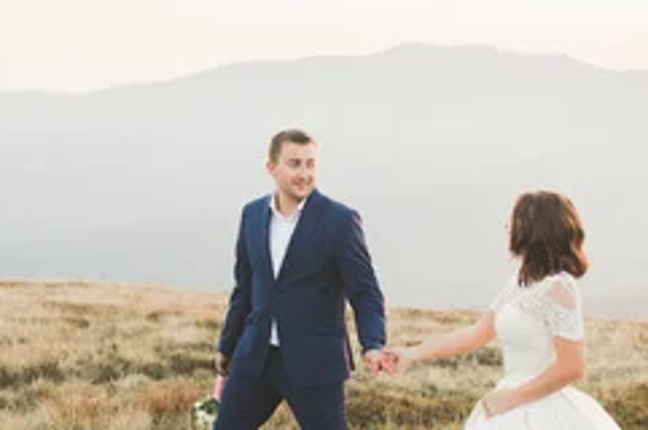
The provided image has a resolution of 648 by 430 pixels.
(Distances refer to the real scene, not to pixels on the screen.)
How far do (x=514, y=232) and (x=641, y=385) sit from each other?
991cm

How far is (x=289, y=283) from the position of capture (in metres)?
4.85

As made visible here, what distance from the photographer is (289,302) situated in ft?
15.9

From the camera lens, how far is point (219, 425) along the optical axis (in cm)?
507

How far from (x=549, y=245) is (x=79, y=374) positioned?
9032mm

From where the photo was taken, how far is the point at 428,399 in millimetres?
10927

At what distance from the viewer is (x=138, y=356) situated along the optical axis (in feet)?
42.2

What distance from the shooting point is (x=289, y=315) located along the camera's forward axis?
4.84 meters

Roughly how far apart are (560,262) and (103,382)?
27.8 ft

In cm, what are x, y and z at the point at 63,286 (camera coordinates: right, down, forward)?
(-1018, 291, 2856)

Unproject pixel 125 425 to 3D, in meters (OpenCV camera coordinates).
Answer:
(-2.11, 2.27, 7.63)

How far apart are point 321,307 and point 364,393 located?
627cm

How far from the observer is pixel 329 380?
478cm

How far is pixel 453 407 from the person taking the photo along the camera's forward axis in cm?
1034

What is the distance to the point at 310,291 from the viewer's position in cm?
483

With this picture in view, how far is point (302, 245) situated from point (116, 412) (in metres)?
4.73

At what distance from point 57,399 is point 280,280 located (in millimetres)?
5781

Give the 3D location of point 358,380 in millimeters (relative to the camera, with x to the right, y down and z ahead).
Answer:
(589, 2825, 12083)
